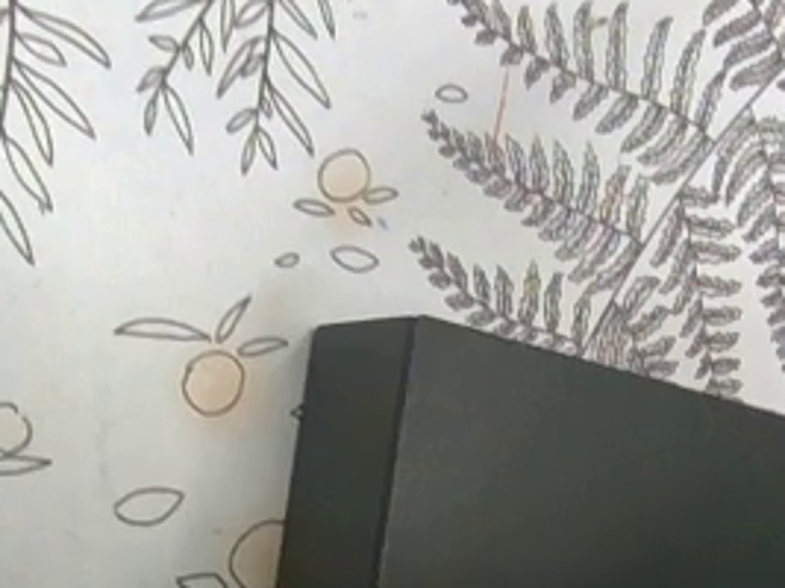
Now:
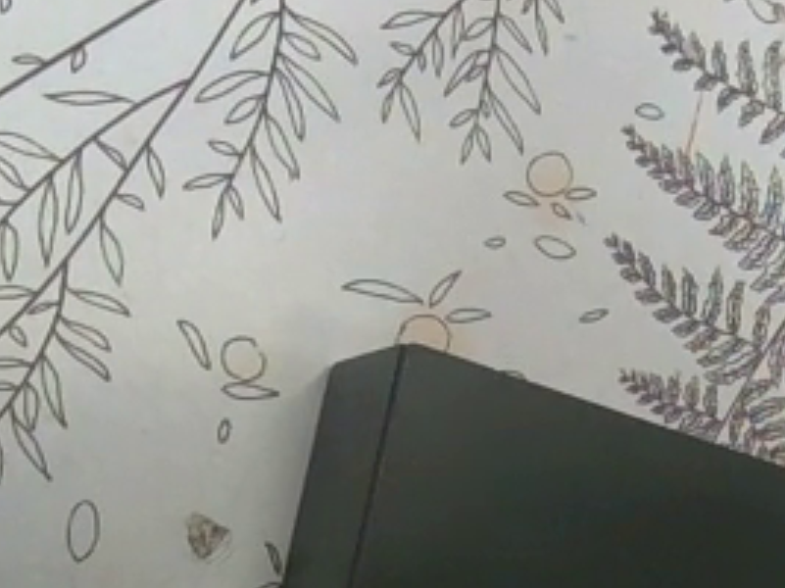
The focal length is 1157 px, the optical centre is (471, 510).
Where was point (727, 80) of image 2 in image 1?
[535, 51]
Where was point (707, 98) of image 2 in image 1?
[514, 73]
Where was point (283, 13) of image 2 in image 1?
[14, 10]
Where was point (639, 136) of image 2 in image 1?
[442, 123]
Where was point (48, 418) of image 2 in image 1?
out of view
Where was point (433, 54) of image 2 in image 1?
[201, 47]
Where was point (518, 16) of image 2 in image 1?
out of view
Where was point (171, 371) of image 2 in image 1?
out of view
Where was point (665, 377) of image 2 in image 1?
hidden
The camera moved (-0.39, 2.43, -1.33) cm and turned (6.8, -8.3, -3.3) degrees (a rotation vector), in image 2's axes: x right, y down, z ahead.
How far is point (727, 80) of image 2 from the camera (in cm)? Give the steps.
Same point in image 1: (535, 51)
Lens distortion: small
With the camera's turn undone = (535, 51) rotated by (-6.8, 8.3, 3.3) degrees = (722, 205)
Disparity in y = 205 − 80 = 125 px
Pixels from centre = 205 − 510 = -305 px
Depth = (focal length × move down − pixels from centre × move ahead) / disparity = (1157 × 2.43 − (-305) × (-1.33)) / 125 = (2811.51 − 405.65) / 125 = 2405.86 / 125 = 19.2 cm
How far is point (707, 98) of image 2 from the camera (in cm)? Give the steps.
Same point in image 1: (514, 73)
Lens distortion: small
With the camera's turn undone = (514, 73) rotated by (-6.8, 8.3, 3.3) degrees = (700, 226)
Disparity in y = 226 − 98 = 128 px
Pixels from centre = 226 − 510 = -284 px
Depth = (focal length × move down − pixels from centre × move ahead) / disparity = (1157 × 2.43 − (-284) × (-1.33)) / 128 = (2811.51 − 377.72) / 128 = 2433.79 / 128 = 19.0 cm
